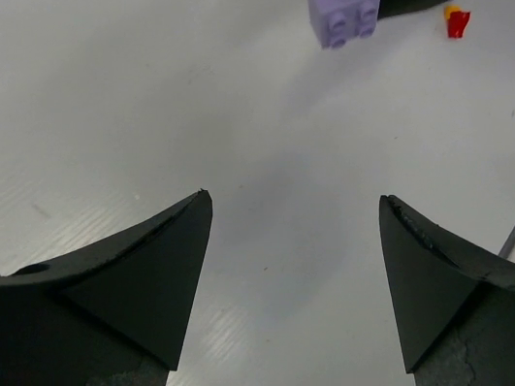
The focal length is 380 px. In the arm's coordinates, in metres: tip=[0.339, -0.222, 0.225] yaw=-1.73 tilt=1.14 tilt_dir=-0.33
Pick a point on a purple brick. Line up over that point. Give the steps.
Purple brick: pixel (344, 13)
Going straight down, the gripper lands at: (220, 222)
Error right in the image ≈ 0.025 m
Error up in the image ≈ 0.091 m
Image right, in the arm's axes = (cos(yaw), sin(yaw)) = (cos(-1.73), sin(-1.73)) = (-0.159, -0.987)
Image up, in the arm's axes = (-sin(yaw), cos(yaw)) = (0.987, -0.159)
Move = error right · image right + error up · image up = 0.025 · (-0.159, -0.987) + 0.091 · (0.987, -0.159) = (0.086, -0.039) m
Target = tip + move = (0.339, -0.222) + (0.086, -0.039) = (0.425, -0.261) m
Distance to move = √(0.086² + (-0.039)²) = 0.094 m
Already lined up (within 0.02 m)? 0.094 ≥ 0.02, so no
